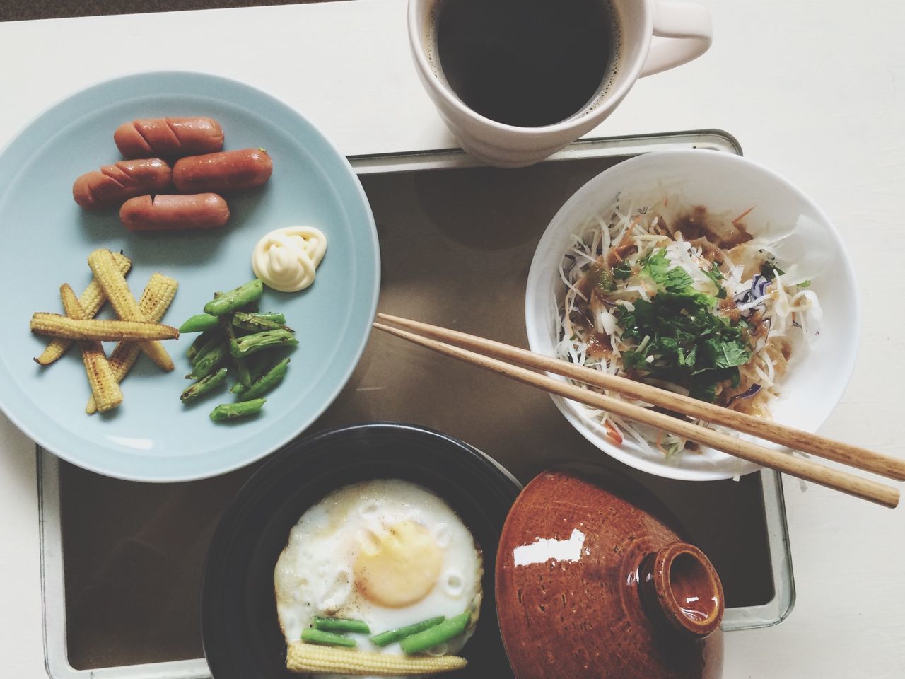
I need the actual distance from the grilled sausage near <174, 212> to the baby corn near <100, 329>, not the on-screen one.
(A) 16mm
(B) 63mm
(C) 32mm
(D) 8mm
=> (B) 63mm
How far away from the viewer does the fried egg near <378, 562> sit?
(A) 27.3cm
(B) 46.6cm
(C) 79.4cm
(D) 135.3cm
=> (B) 46.6cm
